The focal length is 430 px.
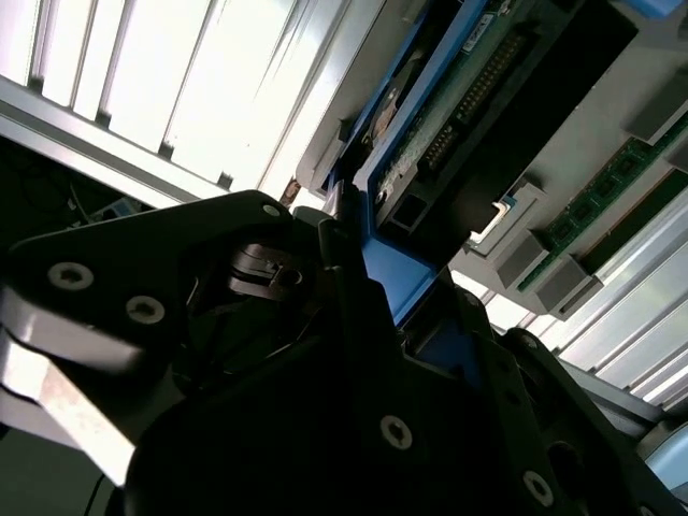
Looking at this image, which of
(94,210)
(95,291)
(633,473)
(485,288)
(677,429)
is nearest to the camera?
(95,291)

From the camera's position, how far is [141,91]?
0.246 metres

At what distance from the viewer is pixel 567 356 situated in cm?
33.6

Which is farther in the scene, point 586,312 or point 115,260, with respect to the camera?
point 586,312

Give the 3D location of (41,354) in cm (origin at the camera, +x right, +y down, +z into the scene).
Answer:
(-4.6, 1.5, 6.5)

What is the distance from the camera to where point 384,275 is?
0.129 metres

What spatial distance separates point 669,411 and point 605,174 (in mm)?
249

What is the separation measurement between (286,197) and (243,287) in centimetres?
17.4

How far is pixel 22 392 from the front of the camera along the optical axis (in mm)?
70

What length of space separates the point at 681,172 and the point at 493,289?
0.127m

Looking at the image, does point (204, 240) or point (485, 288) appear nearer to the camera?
point (204, 240)

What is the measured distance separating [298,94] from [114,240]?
18.8cm

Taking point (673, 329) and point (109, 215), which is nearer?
point (673, 329)

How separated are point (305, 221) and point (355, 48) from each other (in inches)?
5.75

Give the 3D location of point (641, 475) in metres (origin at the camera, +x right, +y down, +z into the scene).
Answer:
(0.063, 0.046, 0.088)

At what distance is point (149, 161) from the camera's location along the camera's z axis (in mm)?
266

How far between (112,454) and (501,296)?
28.7 centimetres

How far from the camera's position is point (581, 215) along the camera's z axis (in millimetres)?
249

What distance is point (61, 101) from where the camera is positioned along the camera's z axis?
24.9 cm

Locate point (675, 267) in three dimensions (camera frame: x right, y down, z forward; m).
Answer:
(0.231, 0.008, 0.292)

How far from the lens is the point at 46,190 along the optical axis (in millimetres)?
1180

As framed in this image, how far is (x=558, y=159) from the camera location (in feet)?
0.805

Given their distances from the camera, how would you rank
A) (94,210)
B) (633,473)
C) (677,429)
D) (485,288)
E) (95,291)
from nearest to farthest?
1. (95,291)
2. (633,473)
3. (485,288)
4. (677,429)
5. (94,210)
